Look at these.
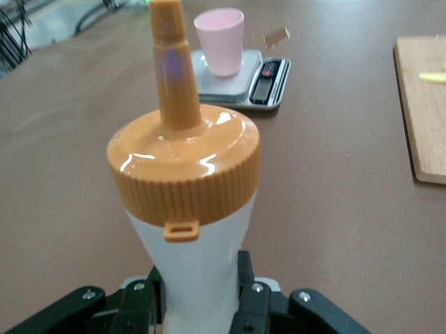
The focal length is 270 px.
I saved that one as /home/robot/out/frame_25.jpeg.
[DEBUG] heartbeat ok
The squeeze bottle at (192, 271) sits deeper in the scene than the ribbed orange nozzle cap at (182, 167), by 2.5 centimeters.
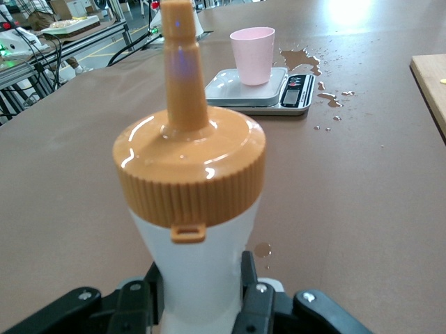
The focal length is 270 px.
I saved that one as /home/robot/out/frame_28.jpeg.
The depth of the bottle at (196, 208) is 7.7 centimeters.
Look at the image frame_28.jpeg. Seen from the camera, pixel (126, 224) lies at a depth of 32.5 centimeters.
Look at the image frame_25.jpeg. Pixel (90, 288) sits 11.5 centimeters from the camera.
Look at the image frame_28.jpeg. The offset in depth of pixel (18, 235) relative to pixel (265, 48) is -10.1 centimeters.
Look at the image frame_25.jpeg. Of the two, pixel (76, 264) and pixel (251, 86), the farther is pixel (251, 86).
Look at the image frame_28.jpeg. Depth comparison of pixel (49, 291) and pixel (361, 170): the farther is pixel (361, 170).
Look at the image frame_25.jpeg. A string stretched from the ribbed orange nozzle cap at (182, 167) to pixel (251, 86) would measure 40.0 centimeters.
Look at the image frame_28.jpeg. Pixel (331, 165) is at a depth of 34.7 centimeters.
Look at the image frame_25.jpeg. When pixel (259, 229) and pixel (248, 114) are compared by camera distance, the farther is pixel (248, 114).
